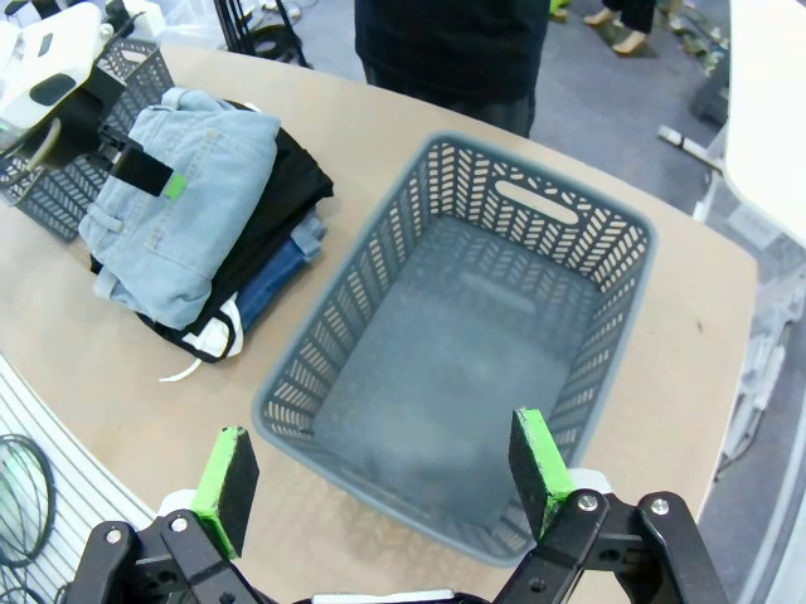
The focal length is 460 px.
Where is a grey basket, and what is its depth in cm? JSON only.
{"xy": [474, 307], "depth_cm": 46.1}
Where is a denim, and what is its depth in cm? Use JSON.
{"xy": [304, 246], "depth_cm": 46.0}
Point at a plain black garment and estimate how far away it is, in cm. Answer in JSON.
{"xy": [455, 49], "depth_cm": 61.2}
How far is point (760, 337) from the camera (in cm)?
123.6
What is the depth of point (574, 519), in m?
0.088
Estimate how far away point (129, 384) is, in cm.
45.1
